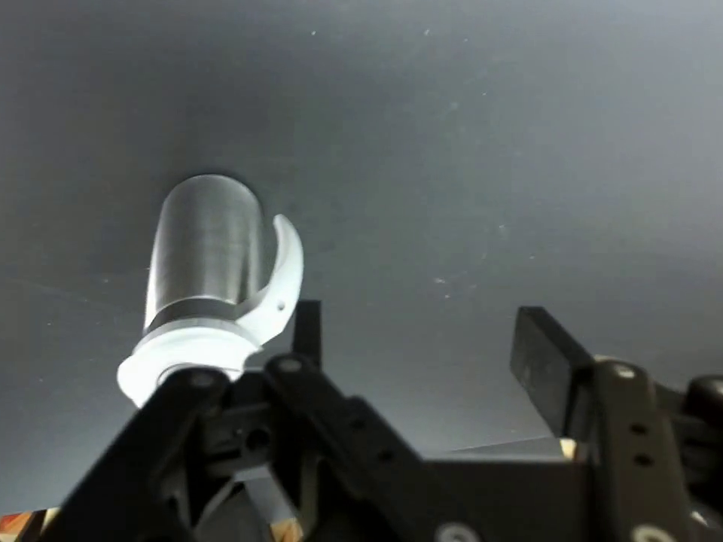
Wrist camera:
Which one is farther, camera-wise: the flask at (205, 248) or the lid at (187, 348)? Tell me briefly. The flask is further away.
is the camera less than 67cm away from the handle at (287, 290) Yep.
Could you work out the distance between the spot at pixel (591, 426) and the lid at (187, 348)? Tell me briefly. Around 27.3cm.
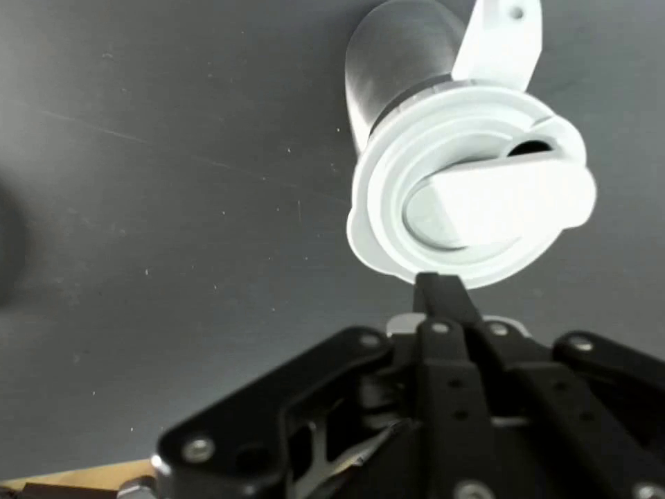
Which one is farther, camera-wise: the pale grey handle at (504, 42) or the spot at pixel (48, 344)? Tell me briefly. The spot at pixel (48, 344) is further away.
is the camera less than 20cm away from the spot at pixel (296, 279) Nope.
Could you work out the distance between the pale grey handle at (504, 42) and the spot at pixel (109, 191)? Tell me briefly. Around 38.0cm.
